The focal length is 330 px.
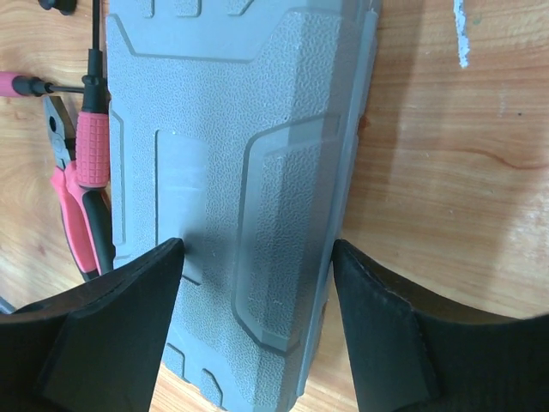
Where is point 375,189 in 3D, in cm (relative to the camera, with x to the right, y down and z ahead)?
(4.5, -0.6, 14.5)

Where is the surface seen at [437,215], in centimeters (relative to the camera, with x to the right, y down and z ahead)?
(6.6, 0.5, 13.3)

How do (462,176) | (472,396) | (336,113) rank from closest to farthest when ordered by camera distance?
(472,396) < (336,113) < (462,176)

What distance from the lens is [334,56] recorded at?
0.098 m

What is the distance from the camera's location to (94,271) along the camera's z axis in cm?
28.5

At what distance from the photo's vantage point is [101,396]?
0.260 ft

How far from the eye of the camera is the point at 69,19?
0.247 metres

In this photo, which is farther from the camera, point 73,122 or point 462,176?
point 73,122

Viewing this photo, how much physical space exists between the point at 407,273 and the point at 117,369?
11.6cm

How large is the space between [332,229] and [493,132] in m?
0.067

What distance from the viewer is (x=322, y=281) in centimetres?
13.2

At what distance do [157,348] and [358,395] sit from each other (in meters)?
0.070

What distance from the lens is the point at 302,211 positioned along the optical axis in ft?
0.372

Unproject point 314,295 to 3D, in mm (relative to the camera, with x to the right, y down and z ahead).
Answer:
(17, 36, 130)

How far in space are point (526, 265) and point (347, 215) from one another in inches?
2.72

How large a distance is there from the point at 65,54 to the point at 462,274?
1.006ft

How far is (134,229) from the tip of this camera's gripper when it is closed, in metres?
0.066

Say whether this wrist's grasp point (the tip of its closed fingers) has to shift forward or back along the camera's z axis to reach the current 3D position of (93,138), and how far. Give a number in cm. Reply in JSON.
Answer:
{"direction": "forward", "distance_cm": 8.2}

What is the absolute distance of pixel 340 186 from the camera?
0.118m

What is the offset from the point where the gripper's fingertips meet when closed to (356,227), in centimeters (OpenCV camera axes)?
(4.5, -0.9, 0.4)

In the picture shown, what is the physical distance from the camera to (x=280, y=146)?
0.359ft

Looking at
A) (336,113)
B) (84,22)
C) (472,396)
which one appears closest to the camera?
(472,396)

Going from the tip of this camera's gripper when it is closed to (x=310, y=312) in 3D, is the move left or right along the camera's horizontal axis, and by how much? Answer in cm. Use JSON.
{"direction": "right", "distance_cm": 2.2}

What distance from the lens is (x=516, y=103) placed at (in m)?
0.113

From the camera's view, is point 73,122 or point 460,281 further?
point 73,122

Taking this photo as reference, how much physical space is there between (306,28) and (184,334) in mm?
141

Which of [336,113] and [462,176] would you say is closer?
[336,113]
